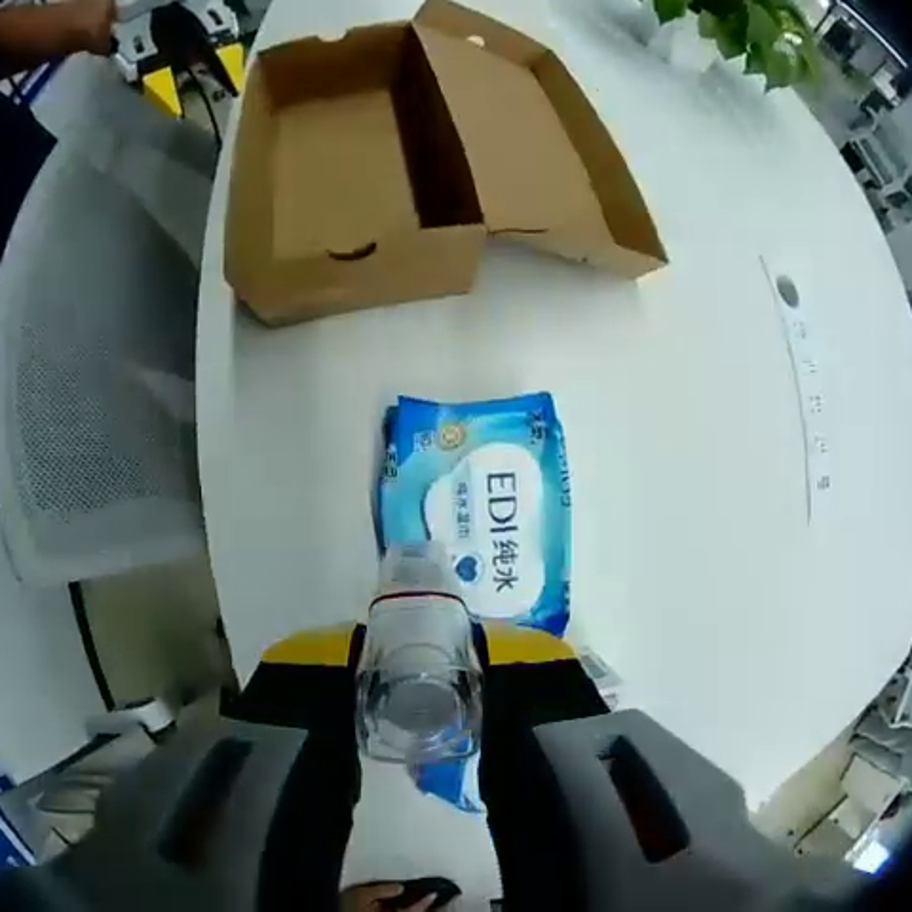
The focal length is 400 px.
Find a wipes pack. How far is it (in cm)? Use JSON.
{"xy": [475, 479], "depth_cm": 23.7}
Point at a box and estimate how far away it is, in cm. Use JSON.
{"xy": [399, 143], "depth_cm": 29.2}
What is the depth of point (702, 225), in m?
0.278
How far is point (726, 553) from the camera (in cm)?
26.0
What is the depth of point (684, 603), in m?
0.260
